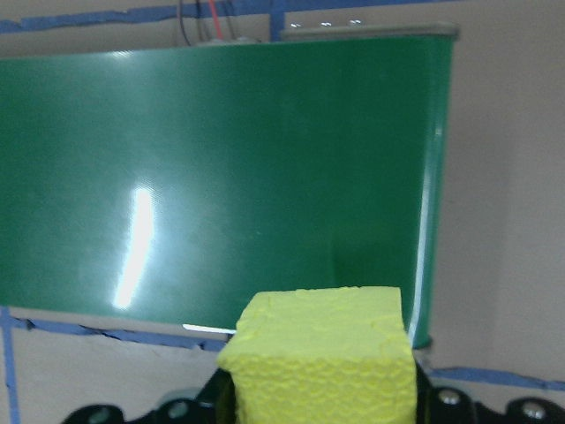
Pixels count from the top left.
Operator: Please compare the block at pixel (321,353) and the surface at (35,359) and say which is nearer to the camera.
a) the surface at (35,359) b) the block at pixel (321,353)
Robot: b
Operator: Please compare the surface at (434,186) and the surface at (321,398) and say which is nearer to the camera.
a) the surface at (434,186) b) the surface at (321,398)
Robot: b
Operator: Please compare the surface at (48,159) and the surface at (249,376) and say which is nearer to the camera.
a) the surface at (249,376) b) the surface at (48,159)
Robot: a
